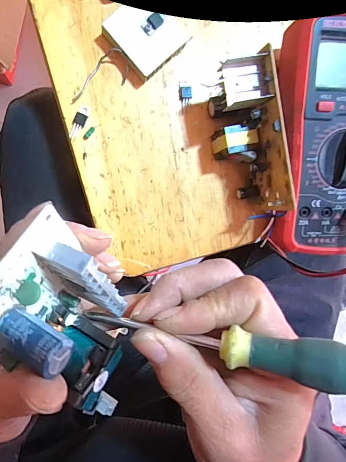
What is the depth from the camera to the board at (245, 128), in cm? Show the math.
Edge pixels: (244, 56), (267, 211)
Physical size parallel to the image plane ≈ 12.4 cm
Size in the image = √((267 − 244)² + (211 − 56)²) = 157 px
Focal length ≈ 340 px
Depth = focal length × physical size / size in the image = 340 × 12.4 / 157 = 26.9 cm
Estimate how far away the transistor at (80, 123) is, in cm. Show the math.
Edge pixels: (86, 106), (71, 140)
Physical size parallel to the image plane ≈ 3.1 cm
Size in the image = √((86 − 71)² + (140 − 106)²) = 37 px
Depth = focal length × physical size / size in the image = 340 × 3.1 / 37 = 28.5 cm
